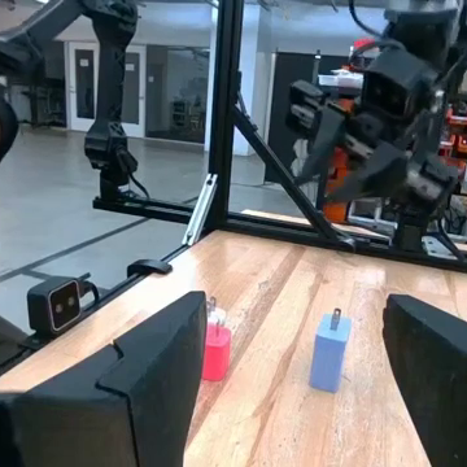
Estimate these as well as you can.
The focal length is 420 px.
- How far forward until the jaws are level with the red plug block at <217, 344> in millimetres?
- ~228 millimeters.
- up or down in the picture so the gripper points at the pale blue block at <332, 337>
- Down.
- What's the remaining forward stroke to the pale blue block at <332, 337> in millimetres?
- ~222 millimeters.
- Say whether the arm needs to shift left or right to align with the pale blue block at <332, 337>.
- Right.
